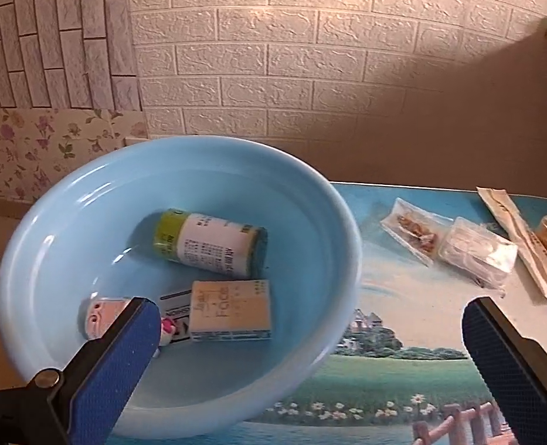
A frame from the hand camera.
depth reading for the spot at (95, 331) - 9.9 inches.
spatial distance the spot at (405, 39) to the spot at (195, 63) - 17.3 inches.
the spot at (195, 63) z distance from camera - 27.7 inches.
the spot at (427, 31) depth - 23.3 inches.
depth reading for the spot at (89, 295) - 11.1 inches.
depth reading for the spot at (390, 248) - 13.9 inches.
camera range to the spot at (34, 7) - 24.1 inches.
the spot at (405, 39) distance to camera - 24.1 inches.
